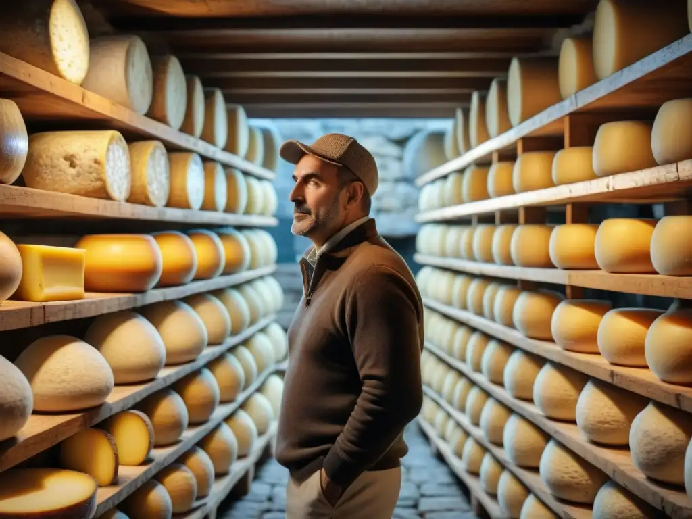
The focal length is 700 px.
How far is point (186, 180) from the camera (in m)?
3.285
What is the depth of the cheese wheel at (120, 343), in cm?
265.2
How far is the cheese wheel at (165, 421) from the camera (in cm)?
294.7
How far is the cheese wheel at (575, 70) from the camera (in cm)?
278.5
